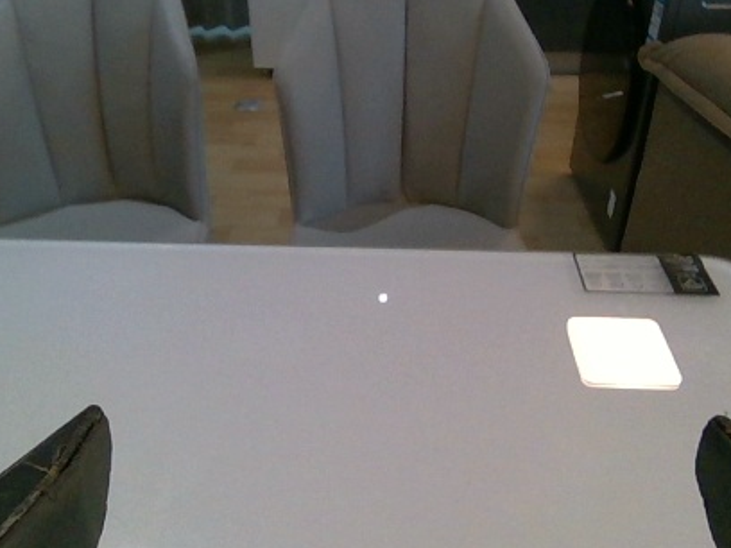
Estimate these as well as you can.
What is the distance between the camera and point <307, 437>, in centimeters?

In this image, the depth of point <307, 437> is roughly 58.0 centimetres.

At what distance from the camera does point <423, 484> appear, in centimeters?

Seen from the camera, point <423, 484> lies at a depth of 54.1 centimetres.

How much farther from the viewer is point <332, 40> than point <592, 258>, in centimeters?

The extra depth of point <332, 40> over point <592, 258> is 39.4 centimetres.

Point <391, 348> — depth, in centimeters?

From the look of it, point <391, 348> is 67.6 centimetres from the camera.

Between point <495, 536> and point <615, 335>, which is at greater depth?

Between point <615, 335> and point <495, 536>, the one that lies farther from the camera is point <615, 335>.

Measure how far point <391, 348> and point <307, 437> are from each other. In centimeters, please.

The distance of point <391, 348> from point <307, 437> is about 13.6 centimetres.

